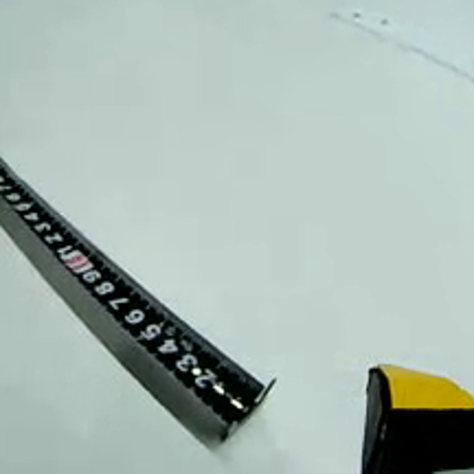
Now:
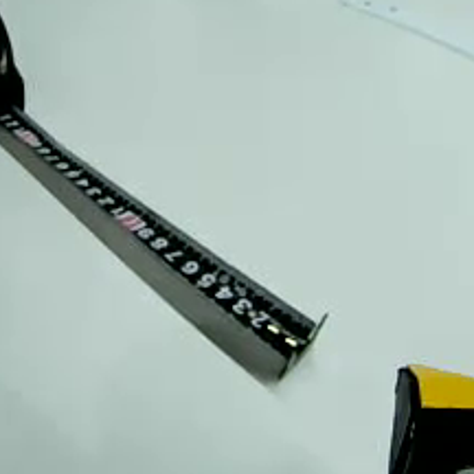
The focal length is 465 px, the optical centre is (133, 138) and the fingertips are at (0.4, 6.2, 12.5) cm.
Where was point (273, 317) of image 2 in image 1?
[218, 376]
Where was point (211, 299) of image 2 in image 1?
[153, 354]
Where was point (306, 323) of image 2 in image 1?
[253, 385]
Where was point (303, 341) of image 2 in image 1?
[249, 405]
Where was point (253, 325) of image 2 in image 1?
[196, 385]
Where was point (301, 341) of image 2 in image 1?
[247, 405]
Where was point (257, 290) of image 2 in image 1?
[204, 346]
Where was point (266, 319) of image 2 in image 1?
[211, 378]
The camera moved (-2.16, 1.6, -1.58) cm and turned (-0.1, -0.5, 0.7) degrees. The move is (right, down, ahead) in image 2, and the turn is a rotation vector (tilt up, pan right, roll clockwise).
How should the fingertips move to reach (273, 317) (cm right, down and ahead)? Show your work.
Match in image 1: (218, 376)
Lens distortion: too large to triangulate
Depth ≈ 17.3 cm
Right of the camera ≈ 5.7 cm
Down from the camera ≈ 7.3 cm
From the fingertips = (right, down, depth) − fingertips = (5.7, 7.3, 17.3) − (0.4, 6.2, 12.5) = (5.3, 1.1, 4.8) cm
If I closed now, would that point be between the fingertips? no
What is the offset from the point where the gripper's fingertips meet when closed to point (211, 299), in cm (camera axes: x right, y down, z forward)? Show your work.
Match in image 1: (153, 354)
Lens distortion: too large to triangulate
Depth ≈ 18.5 cm
Right of the camera ≈ 3.3 cm
Down from the camera ≈ 6.8 cm
From the fingertips = (right, down, depth) − fingertips = (3.3, 6.8, 18.5) − (0.4, 6.2, 12.5) = (2.9, 0.6, 6.0) cm
If I closed now, would that point be between the fingertips? no
